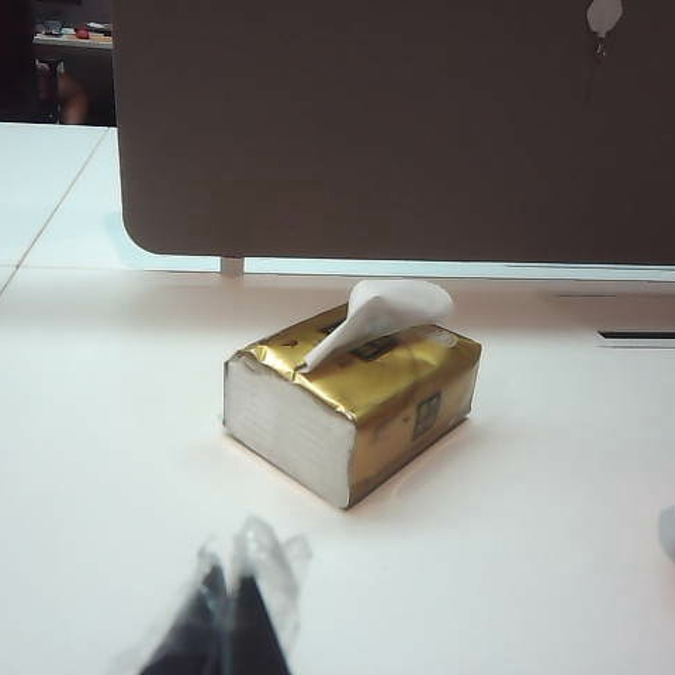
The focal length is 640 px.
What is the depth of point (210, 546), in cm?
31.5
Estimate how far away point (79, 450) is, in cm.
37.4
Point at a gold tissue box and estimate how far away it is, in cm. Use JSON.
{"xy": [339, 425], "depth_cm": 32.7}
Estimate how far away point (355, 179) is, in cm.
58.7
